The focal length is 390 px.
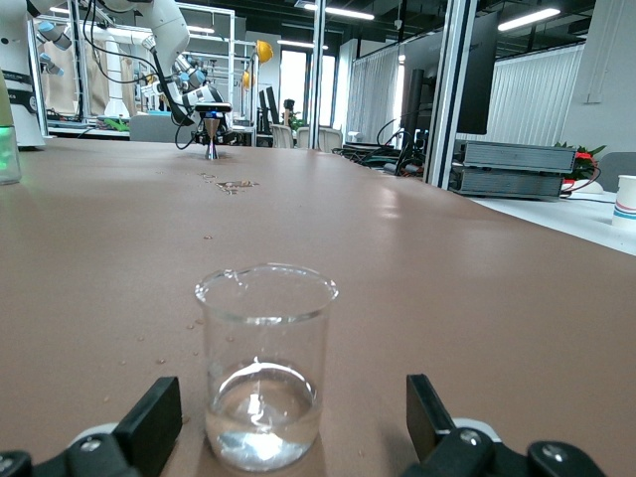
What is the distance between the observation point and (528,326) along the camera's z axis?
0.26 meters

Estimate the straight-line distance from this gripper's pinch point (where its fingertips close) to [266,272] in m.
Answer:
0.05

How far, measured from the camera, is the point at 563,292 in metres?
0.32

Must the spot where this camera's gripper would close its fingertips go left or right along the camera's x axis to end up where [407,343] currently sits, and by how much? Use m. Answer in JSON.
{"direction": "right", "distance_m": 0.062}

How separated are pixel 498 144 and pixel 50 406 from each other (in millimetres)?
898

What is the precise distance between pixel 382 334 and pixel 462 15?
690 millimetres

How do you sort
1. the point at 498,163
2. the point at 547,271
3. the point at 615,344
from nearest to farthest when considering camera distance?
the point at 615,344, the point at 547,271, the point at 498,163

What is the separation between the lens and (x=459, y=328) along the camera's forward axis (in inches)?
9.77

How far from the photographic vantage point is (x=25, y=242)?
341mm

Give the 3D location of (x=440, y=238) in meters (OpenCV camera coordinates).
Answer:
(0.143, -0.002, 0.455)

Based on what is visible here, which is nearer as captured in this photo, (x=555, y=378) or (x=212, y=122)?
(x=555, y=378)

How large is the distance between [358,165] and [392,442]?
3.825 ft

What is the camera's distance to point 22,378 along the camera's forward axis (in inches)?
6.83

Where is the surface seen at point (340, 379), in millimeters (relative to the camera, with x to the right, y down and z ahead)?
(10, 69, 190)

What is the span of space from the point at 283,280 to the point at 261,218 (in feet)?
1.05

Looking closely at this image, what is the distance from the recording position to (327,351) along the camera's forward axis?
21.2 centimetres

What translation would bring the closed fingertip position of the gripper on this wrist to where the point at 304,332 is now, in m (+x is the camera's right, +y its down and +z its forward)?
(0.004, -0.020, 0.001)

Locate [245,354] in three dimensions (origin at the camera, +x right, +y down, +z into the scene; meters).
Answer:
(-0.030, 0.046, 0.155)

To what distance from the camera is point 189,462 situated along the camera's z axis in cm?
13.8

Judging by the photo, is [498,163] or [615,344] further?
[498,163]

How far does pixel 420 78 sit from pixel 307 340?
1.29m

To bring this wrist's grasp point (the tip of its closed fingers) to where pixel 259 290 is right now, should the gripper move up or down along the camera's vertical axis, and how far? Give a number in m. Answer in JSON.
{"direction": "up", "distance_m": 0.038}

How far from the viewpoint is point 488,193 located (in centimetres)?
87.2

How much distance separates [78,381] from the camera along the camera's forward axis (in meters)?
0.17

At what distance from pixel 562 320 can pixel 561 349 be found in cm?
4.5

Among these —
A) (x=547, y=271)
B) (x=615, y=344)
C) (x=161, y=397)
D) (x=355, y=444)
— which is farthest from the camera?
(x=547, y=271)

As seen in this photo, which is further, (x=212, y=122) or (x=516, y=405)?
(x=212, y=122)
